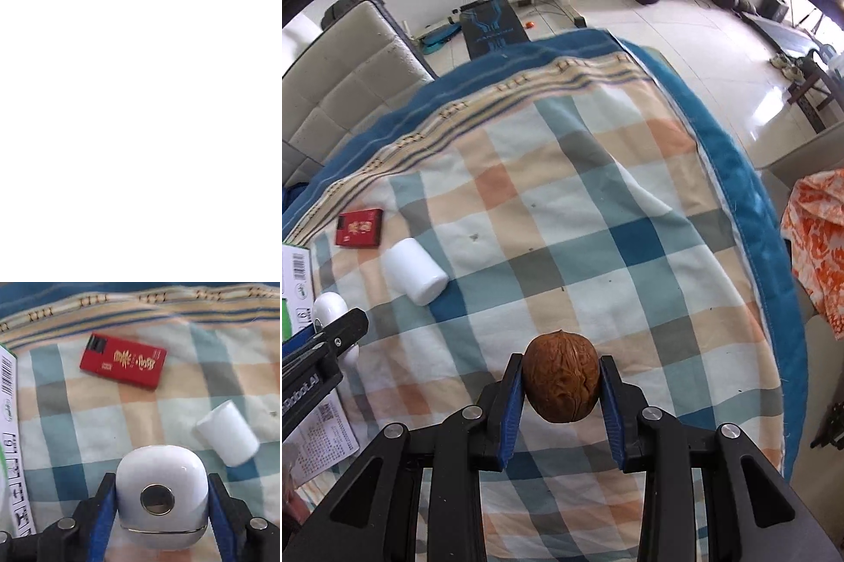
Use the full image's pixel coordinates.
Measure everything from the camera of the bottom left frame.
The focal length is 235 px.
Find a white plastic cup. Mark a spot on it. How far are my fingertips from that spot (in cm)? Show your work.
Where the fingertips would meet: pixel (158, 477), depth ≈ 13.1 cm
White plastic cup: pixel (227, 433), depth ≈ 16.7 cm
Forward = object depth − fingertip depth = 16.7 − 13.1 = 3.6 cm
Right of the fingertips ≈ 5.0 cm
Down from the fingertips ≈ -2.3 cm
Distance = √(forward² + right² + down²) = √(3.6² + 5.0² + (-2.3)²) = 6.6 cm
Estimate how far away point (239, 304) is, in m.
0.19
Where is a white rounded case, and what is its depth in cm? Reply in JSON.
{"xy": [161, 494], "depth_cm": 10.0}
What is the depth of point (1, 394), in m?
0.16
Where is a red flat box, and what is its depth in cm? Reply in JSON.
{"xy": [123, 364], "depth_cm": 18.7}
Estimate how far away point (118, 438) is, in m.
0.19
